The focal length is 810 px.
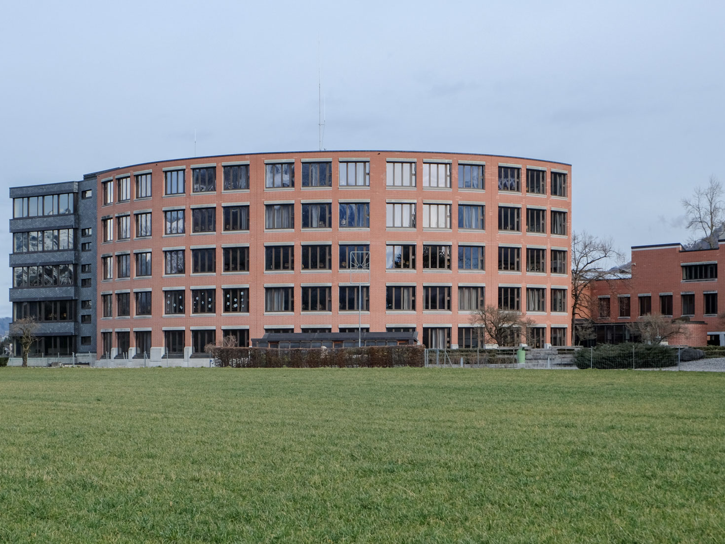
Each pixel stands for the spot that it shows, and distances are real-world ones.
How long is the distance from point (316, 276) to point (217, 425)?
64.0m

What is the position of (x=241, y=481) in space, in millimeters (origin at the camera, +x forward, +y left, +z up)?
(9939, 1473, -2548)

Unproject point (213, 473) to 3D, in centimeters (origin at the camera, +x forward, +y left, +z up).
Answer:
(1052, 192, -259)

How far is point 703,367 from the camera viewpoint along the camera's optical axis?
151 feet

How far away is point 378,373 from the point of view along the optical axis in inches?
1592

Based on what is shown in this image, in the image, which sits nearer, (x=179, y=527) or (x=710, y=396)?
(x=179, y=527)

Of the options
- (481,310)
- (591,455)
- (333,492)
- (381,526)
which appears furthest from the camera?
(481,310)

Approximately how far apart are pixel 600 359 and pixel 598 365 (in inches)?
14.5

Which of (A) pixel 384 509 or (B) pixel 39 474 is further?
(B) pixel 39 474

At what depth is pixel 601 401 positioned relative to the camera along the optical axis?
2092 centimetres

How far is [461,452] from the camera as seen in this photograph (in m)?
11.9

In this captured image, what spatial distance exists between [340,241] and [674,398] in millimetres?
59488

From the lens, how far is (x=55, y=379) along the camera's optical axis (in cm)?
3820

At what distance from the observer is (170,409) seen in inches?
776

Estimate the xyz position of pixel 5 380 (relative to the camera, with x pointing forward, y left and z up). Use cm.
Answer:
(3745, 1629, -495)

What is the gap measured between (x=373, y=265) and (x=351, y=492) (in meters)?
70.4

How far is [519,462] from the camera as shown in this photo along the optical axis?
10959 mm

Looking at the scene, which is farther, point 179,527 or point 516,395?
point 516,395

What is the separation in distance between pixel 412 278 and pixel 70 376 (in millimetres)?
43064

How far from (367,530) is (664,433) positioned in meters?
8.22

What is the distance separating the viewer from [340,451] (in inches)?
480

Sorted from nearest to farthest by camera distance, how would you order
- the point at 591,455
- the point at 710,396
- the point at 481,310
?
1. the point at 591,455
2. the point at 710,396
3. the point at 481,310

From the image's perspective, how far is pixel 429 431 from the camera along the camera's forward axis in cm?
1441
